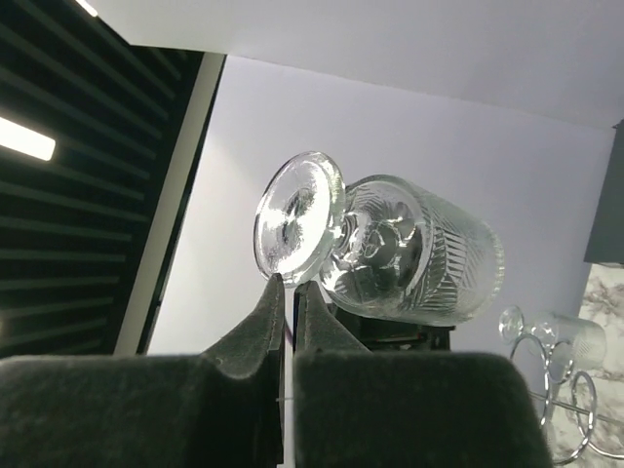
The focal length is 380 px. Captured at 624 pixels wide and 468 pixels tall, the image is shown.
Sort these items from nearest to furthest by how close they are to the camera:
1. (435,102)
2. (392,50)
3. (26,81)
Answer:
(392,50)
(435,102)
(26,81)

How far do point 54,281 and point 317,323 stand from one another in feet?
8.967

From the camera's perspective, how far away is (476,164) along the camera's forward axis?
0.877 meters

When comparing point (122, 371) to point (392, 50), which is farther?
point (392, 50)

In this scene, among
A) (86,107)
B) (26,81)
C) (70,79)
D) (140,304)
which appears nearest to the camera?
(26,81)

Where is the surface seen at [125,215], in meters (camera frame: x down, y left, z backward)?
(-0.150, 1.371, -2.744)

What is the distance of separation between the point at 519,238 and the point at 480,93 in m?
0.335

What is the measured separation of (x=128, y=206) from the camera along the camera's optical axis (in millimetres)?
2754

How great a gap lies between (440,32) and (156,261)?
278.7 centimetres

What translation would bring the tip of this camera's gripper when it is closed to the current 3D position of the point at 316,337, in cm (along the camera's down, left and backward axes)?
(0.3, -0.6, 6.3)

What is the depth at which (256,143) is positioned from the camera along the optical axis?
0.950 metres

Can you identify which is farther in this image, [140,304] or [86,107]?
[140,304]

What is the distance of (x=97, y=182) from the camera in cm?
241.9

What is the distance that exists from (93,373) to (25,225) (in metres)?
2.518

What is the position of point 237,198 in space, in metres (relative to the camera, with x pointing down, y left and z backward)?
(-0.095, 0.193, -0.950)

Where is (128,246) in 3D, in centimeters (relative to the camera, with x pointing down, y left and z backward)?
(7.0, 140.4, -285.5)

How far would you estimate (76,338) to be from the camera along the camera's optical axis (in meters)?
2.606

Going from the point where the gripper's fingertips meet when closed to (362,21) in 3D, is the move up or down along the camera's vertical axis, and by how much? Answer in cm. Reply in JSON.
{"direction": "up", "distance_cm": 41.1}

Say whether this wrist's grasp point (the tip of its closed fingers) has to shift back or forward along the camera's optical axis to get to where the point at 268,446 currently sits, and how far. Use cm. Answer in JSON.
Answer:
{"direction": "back", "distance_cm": 8.3}

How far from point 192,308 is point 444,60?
0.796m

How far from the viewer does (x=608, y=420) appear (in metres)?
0.626

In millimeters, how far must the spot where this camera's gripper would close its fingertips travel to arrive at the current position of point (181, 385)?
117

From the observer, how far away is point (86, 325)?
104.92 inches

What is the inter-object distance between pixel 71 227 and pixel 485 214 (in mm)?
2382

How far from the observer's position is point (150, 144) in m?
2.803

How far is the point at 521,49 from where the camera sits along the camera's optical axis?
647 mm
